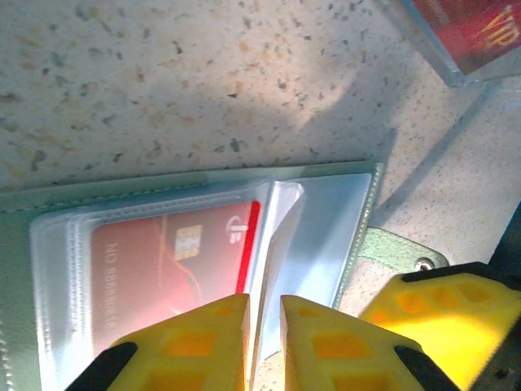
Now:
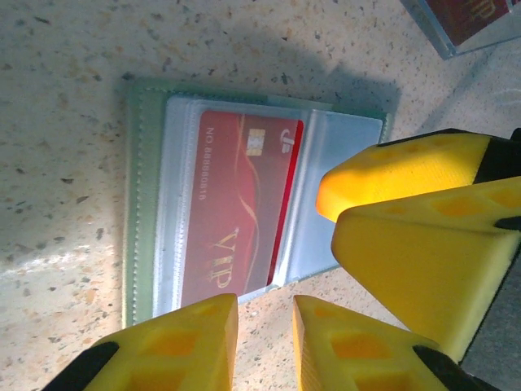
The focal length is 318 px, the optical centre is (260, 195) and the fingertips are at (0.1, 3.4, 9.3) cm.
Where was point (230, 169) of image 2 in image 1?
[151, 282]
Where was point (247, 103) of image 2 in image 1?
[170, 197]
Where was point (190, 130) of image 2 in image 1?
[77, 255]
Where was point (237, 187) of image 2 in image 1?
[165, 300]
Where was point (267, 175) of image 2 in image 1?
[210, 274]
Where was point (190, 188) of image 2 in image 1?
[88, 320]
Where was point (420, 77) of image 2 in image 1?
[421, 111]
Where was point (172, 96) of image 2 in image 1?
[40, 215]
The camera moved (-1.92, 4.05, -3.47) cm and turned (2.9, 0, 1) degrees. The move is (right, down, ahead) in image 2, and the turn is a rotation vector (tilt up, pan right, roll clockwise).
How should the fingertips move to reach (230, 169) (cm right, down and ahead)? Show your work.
In image 1: (151, 282)
Lens distortion: small
With the camera's turn undone = (151, 282) rotated by (-2.9, 0, -1) degrees = (151, 301)
Parallax in y = 301 − 169 = 132 px
Pixels from centre = 301 − 195 = 106 px
Depth = (focal length × move down − pixels from centre × move ahead) ÷ parallax = (318 × 4.05 − 106 × (-3.47)) ÷ 132 = (1287.9 − (-367.82)) ÷ 132 = 1655.72 ÷ 132 = 12.5 cm
Right of the camera = (x − centre x) × depth ÷ focal length = (230 − 260) × 12.5 ÷ 318 = -1.2 cm
Down from the camera = (y − centre y) × depth ÷ focal length = (169 − 195) × 12.5 ÷ 318 = -1.0 cm
Offset = (right, down, depth) − fingertips = (-1.2, -1.0, 12.5) − (0.1, 3.4, 9.3) = (-1.3, -4.4, 3.2) cm
Between the fingers? no
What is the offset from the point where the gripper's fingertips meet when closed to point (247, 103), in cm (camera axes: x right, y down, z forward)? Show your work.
In image 1: (170, 197)
Lens distortion: small
With the camera's turn undone = (170, 197) rotated by (-2.9, 0, -1) degrees = (170, 215)
Parallax in y = 215 − 103 = 112 px
Pixels from centre = 215 − 195 = 20 px
Depth = (focal length × move down − pixels from centre × move ahead) ÷ parallax = (318 × 4.05 − 20 × (-3.47)) ÷ 112 = (1287.9 − (-69.4)) ÷ 112 = 1357.3 ÷ 112 = 12.1 cm
Right of the camera = (x − centre x) × depth ÷ focal length = (247 − 260) × 12.1 ÷ 318 = -0.5 cm
Down from the camera = (y − centre y) × depth ÷ focal length = (103 − 195) × 12.1 ÷ 318 = -3.5 cm
Offset = (right, down, depth) − fingertips = (-0.5, -3.5, 12.1) − (0.1, 3.4, 9.3) = (-0.6, -6.9, 2.8) cm
Between the fingers? no
